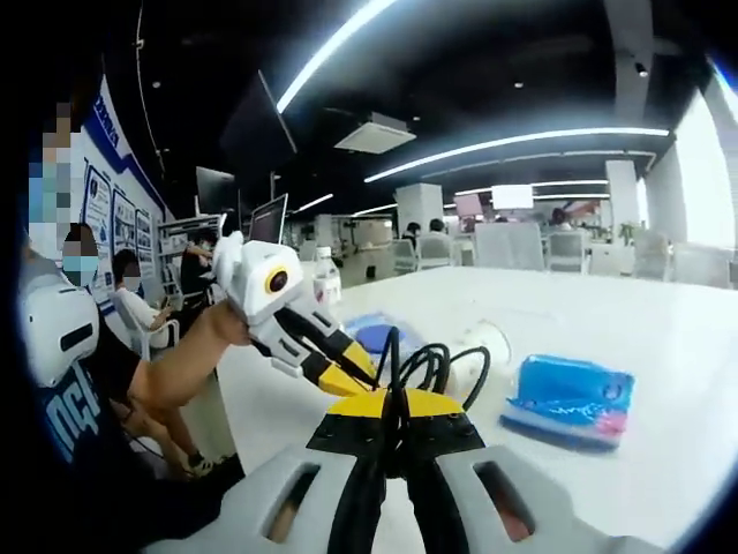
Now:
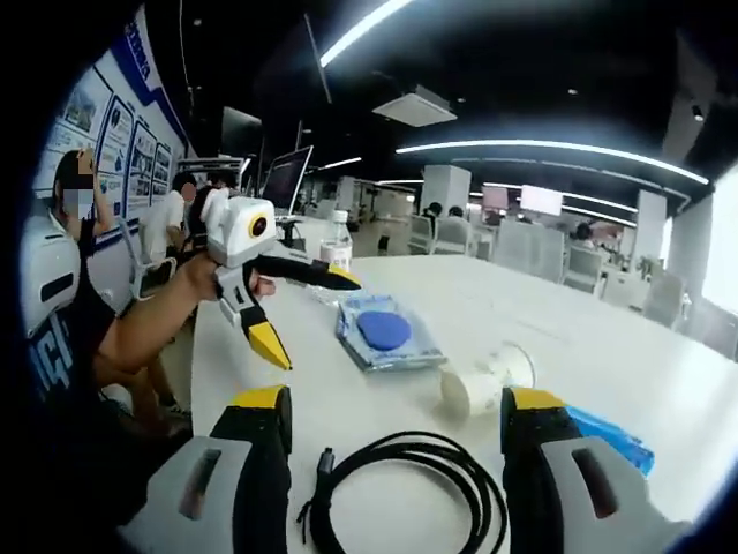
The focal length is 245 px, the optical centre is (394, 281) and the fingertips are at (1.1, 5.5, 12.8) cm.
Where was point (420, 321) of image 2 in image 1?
[411, 326]
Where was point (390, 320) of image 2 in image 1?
[383, 330]
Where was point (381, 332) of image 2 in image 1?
[376, 341]
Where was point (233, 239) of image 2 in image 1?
[249, 297]
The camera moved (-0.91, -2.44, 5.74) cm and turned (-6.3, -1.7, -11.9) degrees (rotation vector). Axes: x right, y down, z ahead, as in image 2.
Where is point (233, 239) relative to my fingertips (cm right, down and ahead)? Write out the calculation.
In image 1: (249, 297)
Lens distortion: too large to triangulate
Estimated depth ≈ 20.0 cm
Right of the camera ≈ -15.7 cm
Down from the camera ≈ -4.1 cm
Offset = (right, down, depth) - fingertips = (-15.7, -4.1, 20.0) - (1.1, 5.5, 12.8) = (-16.8, -9.6, 7.2) cm
Would the fingertips close on that exact spot? no
